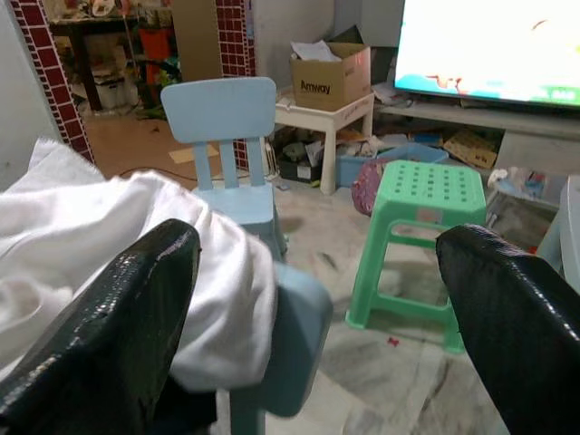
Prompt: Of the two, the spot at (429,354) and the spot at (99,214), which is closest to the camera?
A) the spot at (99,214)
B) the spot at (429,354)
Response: A

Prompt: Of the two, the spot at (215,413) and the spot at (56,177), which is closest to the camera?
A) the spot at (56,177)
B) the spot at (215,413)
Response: B

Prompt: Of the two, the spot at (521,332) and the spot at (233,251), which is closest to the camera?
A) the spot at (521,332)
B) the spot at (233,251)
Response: A

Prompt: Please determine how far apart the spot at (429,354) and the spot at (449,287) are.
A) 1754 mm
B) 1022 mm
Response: B

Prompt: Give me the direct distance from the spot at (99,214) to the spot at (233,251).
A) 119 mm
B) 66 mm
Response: A

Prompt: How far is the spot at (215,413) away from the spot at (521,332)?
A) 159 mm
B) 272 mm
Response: B

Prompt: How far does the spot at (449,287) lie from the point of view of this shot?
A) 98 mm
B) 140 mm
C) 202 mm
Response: A

